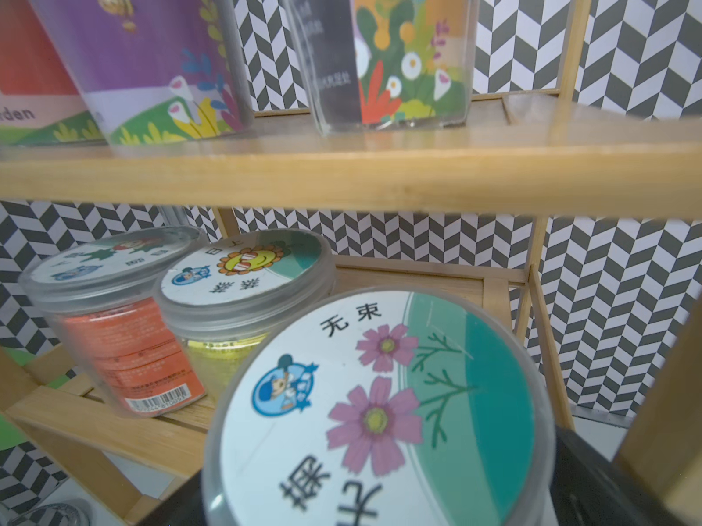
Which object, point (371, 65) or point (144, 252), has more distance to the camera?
The farther one is point (144, 252).

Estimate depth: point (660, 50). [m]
I'd say 0.260 m.

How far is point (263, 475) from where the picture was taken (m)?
It's 0.062 m away.

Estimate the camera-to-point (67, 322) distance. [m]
Estimated at 0.165 m.

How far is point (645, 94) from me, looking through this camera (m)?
About 0.279 m from the camera.

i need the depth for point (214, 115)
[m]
I'd say 0.118 m.

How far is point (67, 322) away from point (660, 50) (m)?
0.504 m or so.

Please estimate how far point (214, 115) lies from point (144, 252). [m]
Straight line: 0.104 m.

